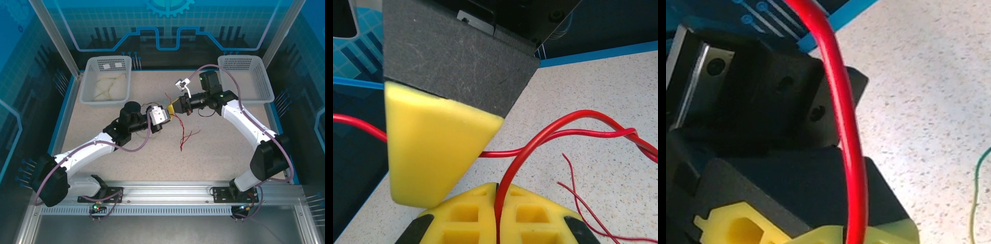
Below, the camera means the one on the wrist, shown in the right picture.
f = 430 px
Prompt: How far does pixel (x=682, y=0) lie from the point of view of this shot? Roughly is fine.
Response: In this image, the depth of pixel (x=682, y=0) is roughly 70 centimetres.

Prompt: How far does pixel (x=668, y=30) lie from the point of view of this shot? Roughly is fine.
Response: In this image, the depth of pixel (x=668, y=30) is roughly 18 centimetres.

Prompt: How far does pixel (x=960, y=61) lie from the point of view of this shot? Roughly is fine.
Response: In this image, the depth of pixel (x=960, y=61) is roughly 48 centimetres.

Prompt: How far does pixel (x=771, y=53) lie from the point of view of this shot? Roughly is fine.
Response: In this image, the depth of pixel (x=771, y=53) is roughly 13 centimetres.

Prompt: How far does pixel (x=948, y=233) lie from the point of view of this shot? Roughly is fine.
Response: In this image, the depth of pixel (x=948, y=233) is roughly 39 centimetres.

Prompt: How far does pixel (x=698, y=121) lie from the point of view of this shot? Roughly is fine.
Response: In this image, the depth of pixel (x=698, y=121) is roughly 13 centimetres.

